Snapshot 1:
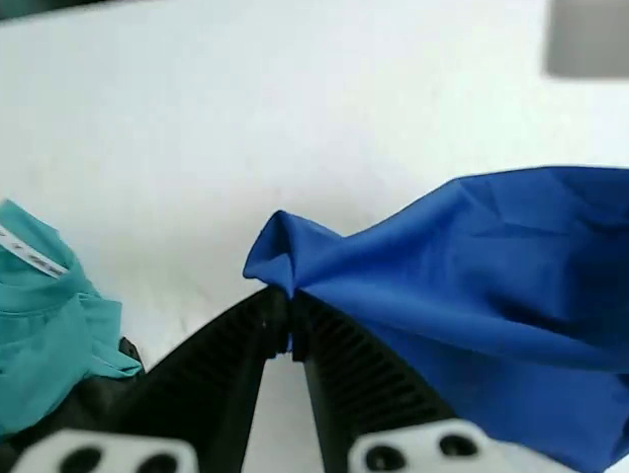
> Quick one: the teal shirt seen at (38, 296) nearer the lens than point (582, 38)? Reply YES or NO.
YES
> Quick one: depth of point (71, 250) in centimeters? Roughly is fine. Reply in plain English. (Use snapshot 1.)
Point (71, 250) sits about 35 cm away.
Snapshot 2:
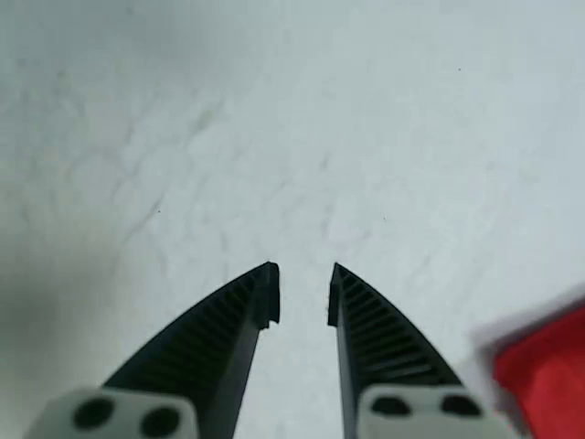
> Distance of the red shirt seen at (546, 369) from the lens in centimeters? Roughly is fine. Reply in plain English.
It's about 24 cm away.
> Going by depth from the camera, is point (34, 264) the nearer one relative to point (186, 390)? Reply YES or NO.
NO
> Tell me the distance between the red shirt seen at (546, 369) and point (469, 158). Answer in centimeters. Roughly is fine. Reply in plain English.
~13 cm
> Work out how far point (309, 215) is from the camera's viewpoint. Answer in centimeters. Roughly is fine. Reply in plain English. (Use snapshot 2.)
I'd say 25 cm.
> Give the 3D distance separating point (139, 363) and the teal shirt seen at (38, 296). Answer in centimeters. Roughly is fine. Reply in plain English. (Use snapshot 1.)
Roughly 9 cm.
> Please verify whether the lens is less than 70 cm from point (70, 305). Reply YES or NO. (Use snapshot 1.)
YES
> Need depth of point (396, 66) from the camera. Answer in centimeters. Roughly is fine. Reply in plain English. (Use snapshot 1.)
42 cm or so.
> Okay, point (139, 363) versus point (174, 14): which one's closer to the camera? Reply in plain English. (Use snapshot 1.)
Point (139, 363) is closest.
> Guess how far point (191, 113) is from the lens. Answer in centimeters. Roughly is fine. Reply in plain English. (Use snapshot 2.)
Looks like 23 cm.
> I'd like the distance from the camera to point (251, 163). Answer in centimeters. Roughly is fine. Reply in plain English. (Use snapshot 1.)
39 cm.
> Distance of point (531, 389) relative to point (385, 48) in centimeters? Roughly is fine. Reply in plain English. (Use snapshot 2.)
About 21 cm.
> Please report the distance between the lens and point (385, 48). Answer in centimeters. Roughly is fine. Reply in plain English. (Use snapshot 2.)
Maybe 24 cm.
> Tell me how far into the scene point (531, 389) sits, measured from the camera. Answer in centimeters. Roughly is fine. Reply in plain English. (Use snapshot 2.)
24 cm or so.
